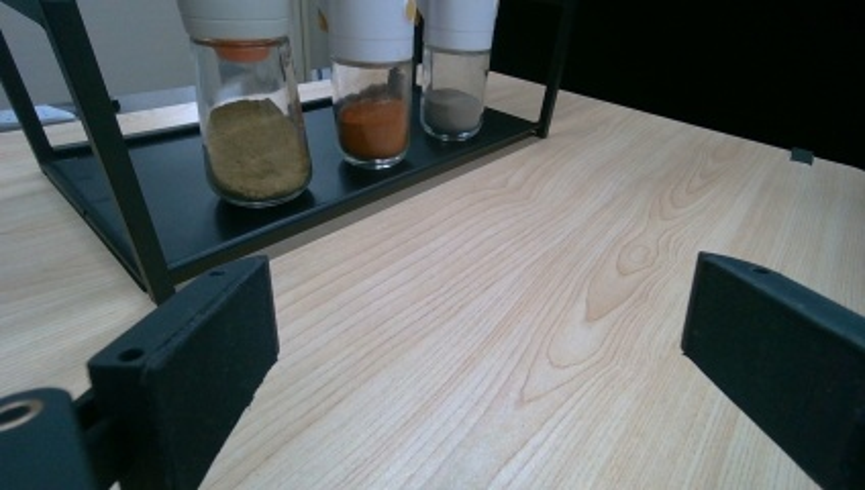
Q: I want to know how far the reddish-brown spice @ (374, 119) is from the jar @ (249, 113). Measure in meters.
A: 0.103
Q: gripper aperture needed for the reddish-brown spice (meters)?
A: 0.053
